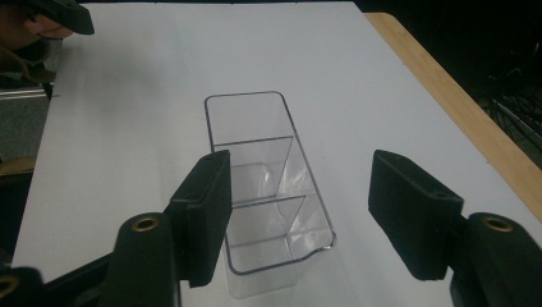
Judging by eye, the spot at <501, 174> is 36.9 centimeters from the camera.
Relative to the camera, the spot at <377, 267> sits at a depth of 25.7 centimeters.
In camera coordinates, the spot at <298, 211> has a depth of 20.5 centimeters.
